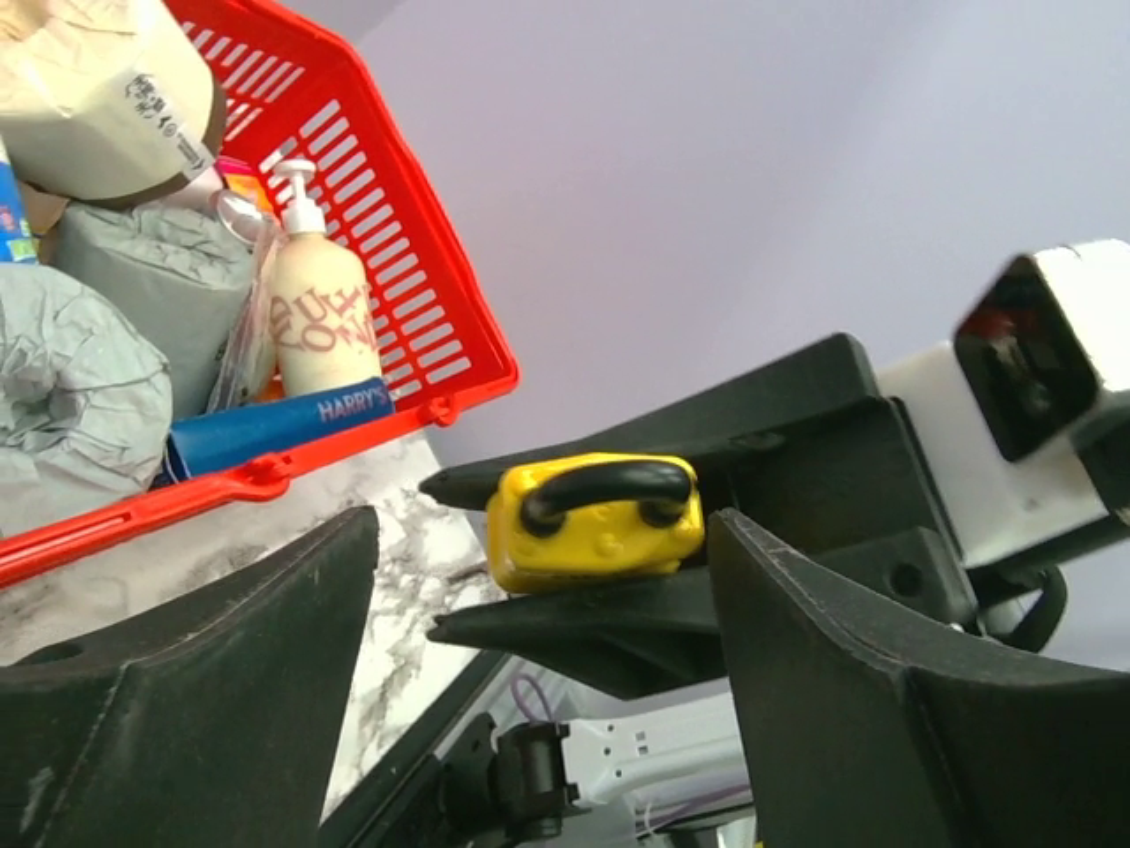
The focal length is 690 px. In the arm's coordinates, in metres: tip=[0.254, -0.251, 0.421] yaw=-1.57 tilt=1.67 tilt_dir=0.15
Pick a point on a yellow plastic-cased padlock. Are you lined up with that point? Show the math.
Yellow plastic-cased padlock: at (597, 529)
Where the gripper would land if it went straight down: (540, 519)
Offset right in the picture ≈ 0.011 m
Offset up in the picture ≈ 0.002 m
Picture right, in the arm's axes = (cos(yaw), sin(yaw)) = (cos(-1.57), sin(-1.57)) = (0.001, -1.000)
Picture up, in the arm's axes = (-sin(yaw), cos(yaw)) = (1.000, 0.001)
Move = offset right × picture right + offset up × picture up = 0.011 × (0.001, -1.000) + 0.002 × (1.000, 0.001) = (0.002, -0.011) m
New position = tip + move = (0.254, -0.251) + (0.002, -0.011) = (0.256, -0.262) m
Length of the move = √(0.002² + (-0.011)²) = 0.011 m
Lined up (within 0.02 m)? 0.011 < 0.02, so yes
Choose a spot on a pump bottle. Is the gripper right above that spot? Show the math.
Pump bottle: at (323, 334)
Where the gripper would land if it went straight down: (540, 519)
Offset right in the picture ≈ 0.038 m (measured parallel to the ground, though from here the point appears left of the landing spot)
Offset up in the picture ≈ 0.346 m
Picture right, in the arm's axes = (cos(yaw), sin(yaw)) = (cos(-1.57), sin(-1.57)) = (0.001, -1.000)
Picture up, in the arm's axes = (-sin(yaw), cos(yaw)) = (1.000, 0.001)
Move = offset right × picture right + offset up × picture up = 0.038 × (0.001, -1.000) + 0.346 × (1.000, 0.001) = (0.346, -0.038) m
New position = tip + move = (0.254, -0.251) + (0.346, -0.038) = (0.600, -0.289) m
Length of the move = √(0.346² + (-0.038)²) = 0.348 m
Lined up (within 0.02 m)? 0.348 ≥ 0.02, so no
